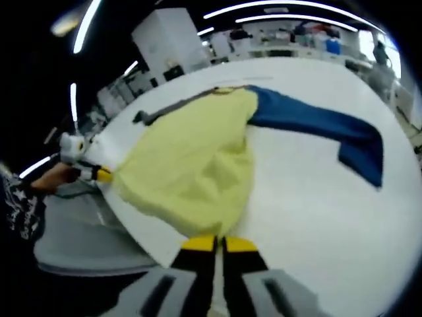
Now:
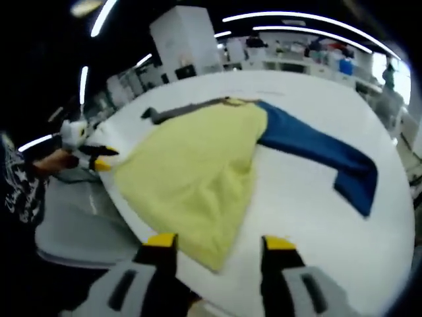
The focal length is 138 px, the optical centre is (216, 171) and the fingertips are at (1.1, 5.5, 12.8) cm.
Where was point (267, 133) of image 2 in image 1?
[258, 114]
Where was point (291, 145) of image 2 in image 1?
[286, 122]
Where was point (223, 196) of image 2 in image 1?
[221, 180]
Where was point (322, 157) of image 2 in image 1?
[321, 130]
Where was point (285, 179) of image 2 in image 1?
[284, 157]
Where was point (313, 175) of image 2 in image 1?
[314, 149]
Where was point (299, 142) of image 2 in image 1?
[293, 119]
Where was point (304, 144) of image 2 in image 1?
[300, 120]
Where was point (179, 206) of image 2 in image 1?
[177, 198]
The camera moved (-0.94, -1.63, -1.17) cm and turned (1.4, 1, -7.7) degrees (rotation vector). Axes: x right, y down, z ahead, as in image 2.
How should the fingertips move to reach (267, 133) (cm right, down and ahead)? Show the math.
Match in image 1: (258, 114)
Lens distortion: small
With the camera's turn undone = (258, 114) rotated by (-1.4, -1, 7.7) degrees = (262, 124)
Parallax in y = 124 - 133 = -9 px, too small to triangulate
Estimated depth ≈ 26.1 cm
Right of the camera ≈ 10.3 cm
Down from the camera ≈ -7.7 cm
Offset = (right, down, depth) - fingertips = (10.3, -7.7, 26.1) - (1.1, 5.5, 12.8) = (9.2, -13.2, 13.3) cm
Would the fingertips close on that exact spot? no
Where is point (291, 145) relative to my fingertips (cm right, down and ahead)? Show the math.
Match in image 1: (286, 122)
Lens distortion: too large to triangulate
Estimated depth ≈ 21.9 cm
Right of the camera ≈ 13.4 cm
Down from the camera ≈ -4.7 cm
Offset = (right, down, depth) - fingertips = (13.4, -4.7, 21.9) - (1.1, 5.5, 12.8) = (12.3, -10.2, 9.1) cm
Would the fingertips close on that exact spot? no
